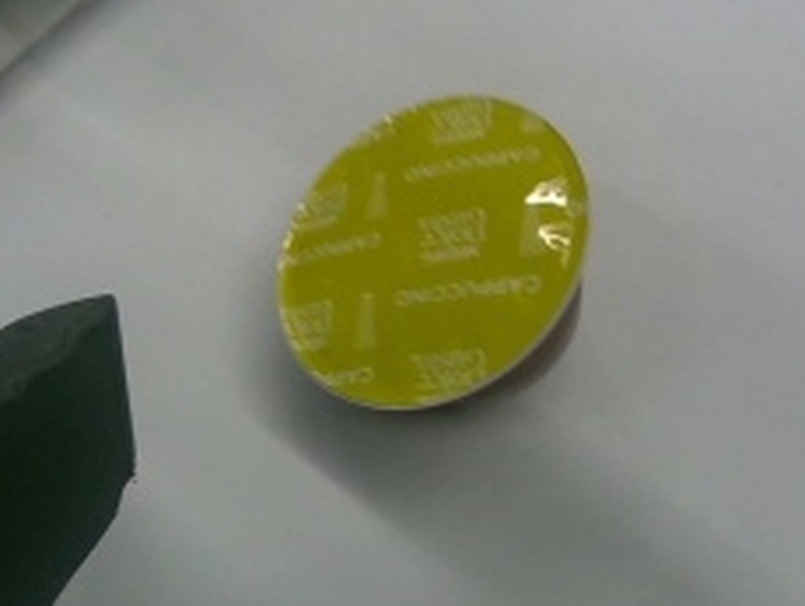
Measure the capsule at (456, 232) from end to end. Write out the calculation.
True size ≈ 5.3 cm
Opposite edges: (313, 376), (558, 131)
Size in pixels = √((558 − 313)² + (376 − 131)²) = 346 px
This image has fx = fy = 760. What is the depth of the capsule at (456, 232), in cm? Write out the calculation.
Distance = focal length × true size / size in pixels = 760 × 5.3 / 346 = 11.6 cm
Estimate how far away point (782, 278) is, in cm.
15.7
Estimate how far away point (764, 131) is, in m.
0.172
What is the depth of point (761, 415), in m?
0.145
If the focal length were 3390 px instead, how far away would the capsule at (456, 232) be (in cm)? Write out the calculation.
Distance = focal length × true size / size in pixels = 3390 × 5.3 / 346 = 51.9 cm
